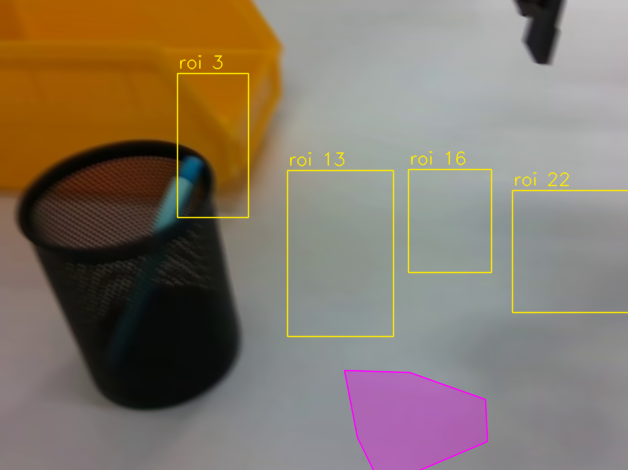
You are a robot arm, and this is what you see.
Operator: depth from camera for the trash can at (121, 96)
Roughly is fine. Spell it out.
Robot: Thirty-eight centimetres
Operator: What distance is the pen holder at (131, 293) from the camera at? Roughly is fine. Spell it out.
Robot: Twenty-six centimetres
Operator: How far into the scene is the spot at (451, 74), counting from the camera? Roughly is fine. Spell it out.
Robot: Fifty-six centimetres
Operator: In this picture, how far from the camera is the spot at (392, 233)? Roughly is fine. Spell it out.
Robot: Forty centimetres
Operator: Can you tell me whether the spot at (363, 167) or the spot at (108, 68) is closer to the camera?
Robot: The spot at (108, 68)
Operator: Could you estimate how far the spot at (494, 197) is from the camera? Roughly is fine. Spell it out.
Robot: Forty-two centimetres
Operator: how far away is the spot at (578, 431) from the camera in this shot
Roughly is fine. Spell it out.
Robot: Twenty-eight centimetres
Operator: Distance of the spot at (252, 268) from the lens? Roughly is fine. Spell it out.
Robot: Thirty-eight centimetres
